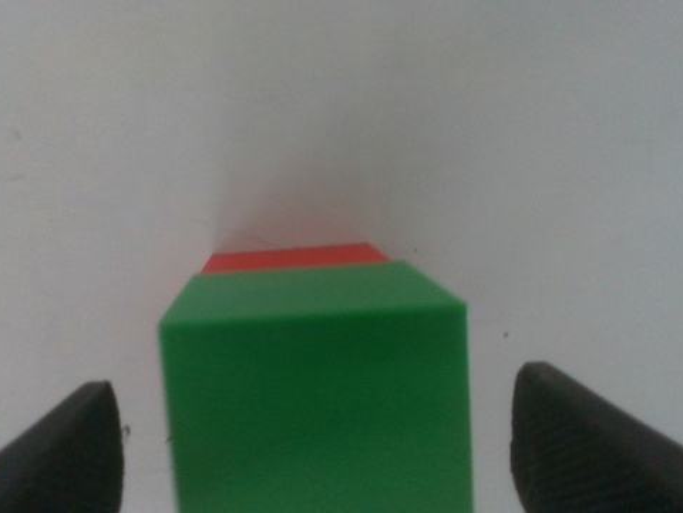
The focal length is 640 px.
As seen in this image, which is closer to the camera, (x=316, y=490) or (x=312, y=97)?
(x=316, y=490)

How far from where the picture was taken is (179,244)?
185mm

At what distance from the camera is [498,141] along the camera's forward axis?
7.67 inches

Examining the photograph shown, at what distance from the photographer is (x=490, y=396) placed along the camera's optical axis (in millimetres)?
204

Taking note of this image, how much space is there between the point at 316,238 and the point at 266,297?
53 mm

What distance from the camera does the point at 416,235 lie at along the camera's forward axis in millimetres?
195

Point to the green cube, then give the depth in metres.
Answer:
[318,385], 0.119 metres

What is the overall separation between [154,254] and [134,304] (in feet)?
0.052

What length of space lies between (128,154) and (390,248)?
0.081m

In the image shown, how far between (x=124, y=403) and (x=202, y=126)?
0.085 m

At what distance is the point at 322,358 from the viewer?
119mm

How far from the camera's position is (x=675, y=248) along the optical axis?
206 mm

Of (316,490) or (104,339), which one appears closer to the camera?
(316,490)

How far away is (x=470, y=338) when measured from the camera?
200 millimetres

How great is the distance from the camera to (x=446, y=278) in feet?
0.648

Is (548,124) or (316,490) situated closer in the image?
(316,490)

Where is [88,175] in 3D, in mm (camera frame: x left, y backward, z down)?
(71, -178, -23)

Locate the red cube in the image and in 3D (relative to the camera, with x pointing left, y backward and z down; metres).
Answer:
[292,257], at (0.014, -0.185, 0.000)

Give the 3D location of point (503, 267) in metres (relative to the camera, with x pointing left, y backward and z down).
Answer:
(-0.049, -0.199, 0.003)
